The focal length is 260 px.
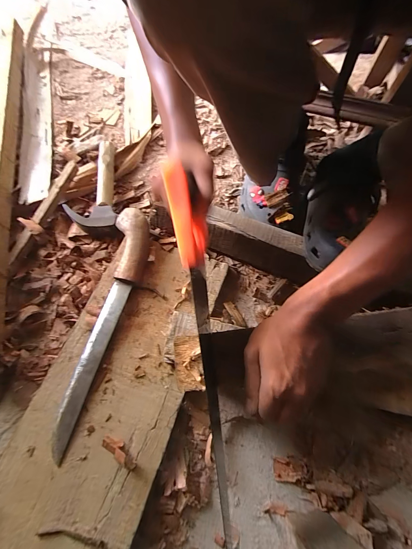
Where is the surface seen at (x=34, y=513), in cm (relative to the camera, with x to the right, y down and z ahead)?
(-20.0, 27.8, 29.8)

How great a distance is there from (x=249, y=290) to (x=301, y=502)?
29.5 centimetres

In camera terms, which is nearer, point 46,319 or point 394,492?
point 394,492

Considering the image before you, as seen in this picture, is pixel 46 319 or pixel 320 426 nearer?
pixel 320 426

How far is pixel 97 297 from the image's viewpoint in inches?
15.87

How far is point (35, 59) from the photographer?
69.0cm

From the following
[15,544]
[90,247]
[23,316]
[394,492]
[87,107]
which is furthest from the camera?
[87,107]

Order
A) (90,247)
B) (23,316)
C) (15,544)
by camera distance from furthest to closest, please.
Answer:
(90,247), (23,316), (15,544)

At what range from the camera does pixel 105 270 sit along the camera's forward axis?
0.431 metres

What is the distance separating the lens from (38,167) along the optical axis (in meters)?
0.550

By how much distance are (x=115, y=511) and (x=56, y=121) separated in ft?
2.514

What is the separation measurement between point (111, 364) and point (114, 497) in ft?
0.500

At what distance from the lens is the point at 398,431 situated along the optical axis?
359 millimetres

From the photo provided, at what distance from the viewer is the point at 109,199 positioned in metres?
0.481

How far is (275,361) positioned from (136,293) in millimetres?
241

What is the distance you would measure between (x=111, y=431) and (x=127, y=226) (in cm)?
29.8

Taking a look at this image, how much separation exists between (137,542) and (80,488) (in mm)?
94

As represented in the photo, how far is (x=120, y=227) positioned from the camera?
1.415ft

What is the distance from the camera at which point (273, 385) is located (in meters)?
0.249

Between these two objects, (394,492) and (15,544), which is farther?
(394,492)

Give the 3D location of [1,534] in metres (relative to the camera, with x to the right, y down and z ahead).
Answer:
(-0.231, 0.293, 0.288)

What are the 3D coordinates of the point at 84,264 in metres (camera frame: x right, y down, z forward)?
(-0.212, -0.017, 0.448)

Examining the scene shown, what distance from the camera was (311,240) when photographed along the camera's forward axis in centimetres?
38.0
